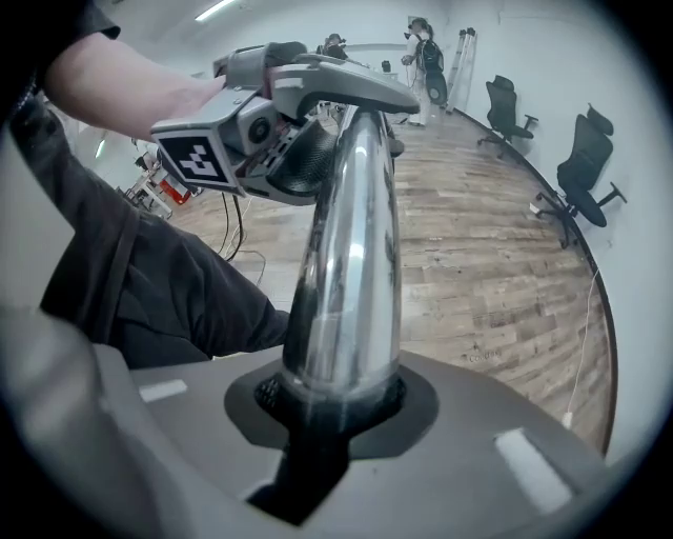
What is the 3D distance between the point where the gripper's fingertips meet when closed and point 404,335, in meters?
0.751

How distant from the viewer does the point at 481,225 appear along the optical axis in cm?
90.3

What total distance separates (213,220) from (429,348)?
2.122 metres

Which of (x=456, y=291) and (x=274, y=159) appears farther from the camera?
(x=456, y=291)

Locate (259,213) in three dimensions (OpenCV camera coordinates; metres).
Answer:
(-0.690, -0.460, 1.318)

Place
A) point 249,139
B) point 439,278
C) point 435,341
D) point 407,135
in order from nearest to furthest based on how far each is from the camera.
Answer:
point 249,139 → point 435,341 → point 439,278 → point 407,135

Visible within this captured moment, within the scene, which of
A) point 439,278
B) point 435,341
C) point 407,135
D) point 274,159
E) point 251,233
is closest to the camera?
point 274,159

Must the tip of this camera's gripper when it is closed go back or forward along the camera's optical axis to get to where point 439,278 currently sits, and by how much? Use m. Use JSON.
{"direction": "forward", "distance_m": 0.696}

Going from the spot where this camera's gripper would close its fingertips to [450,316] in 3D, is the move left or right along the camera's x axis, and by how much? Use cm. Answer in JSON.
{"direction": "right", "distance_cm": 59.7}

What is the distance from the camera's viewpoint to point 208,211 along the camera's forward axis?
1.575 meters

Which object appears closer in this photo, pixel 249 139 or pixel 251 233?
pixel 249 139

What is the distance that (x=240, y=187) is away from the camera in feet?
0.359

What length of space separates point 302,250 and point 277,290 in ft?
1.001

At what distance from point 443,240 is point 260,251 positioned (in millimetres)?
1259

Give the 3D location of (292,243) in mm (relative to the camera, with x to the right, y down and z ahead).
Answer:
(-300, -144, 1081)

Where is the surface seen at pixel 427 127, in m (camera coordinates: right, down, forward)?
(1.389, -2.075, 1.782)

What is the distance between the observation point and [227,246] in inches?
47.52

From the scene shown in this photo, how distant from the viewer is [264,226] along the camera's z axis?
1.215m

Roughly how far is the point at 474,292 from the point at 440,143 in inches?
75.54

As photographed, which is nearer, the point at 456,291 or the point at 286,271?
the point at 456,291

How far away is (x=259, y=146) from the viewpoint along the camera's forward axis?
9.2cm

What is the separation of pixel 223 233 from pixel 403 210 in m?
1.560

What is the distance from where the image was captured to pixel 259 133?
0.282 feet

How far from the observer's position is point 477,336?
2.026 feet

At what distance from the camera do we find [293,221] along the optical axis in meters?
1.179

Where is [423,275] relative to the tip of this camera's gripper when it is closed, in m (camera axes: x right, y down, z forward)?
(0.496, 0.008, 0.722)

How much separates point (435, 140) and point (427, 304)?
2144mm
